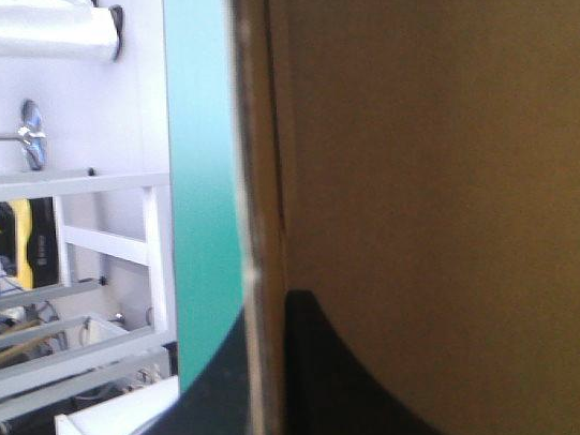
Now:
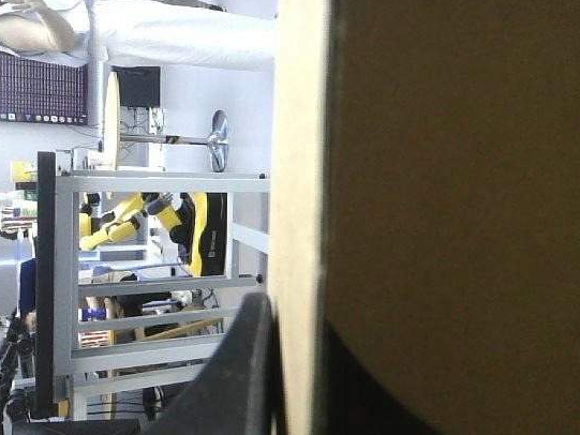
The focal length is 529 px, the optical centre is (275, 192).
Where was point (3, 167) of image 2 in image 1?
out of view
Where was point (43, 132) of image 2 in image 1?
out of view
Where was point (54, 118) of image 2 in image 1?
out of view
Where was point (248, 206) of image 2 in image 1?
[79, 207]
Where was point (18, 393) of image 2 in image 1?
out of view
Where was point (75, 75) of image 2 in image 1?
out of view
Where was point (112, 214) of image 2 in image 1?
out of view
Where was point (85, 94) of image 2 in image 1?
out of view
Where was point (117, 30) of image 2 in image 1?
out of view
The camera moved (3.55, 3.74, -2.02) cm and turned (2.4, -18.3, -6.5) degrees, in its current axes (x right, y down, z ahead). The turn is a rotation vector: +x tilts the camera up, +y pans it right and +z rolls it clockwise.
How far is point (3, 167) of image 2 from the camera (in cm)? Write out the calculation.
Same point in image 1: out of view, so can't triangulate
Estimated depth ~ 461.9 cm
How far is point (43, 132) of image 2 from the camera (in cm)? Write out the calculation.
Same point in image 1: out of view, so can't triangulate
Estimated depth ~ 482.9 cm
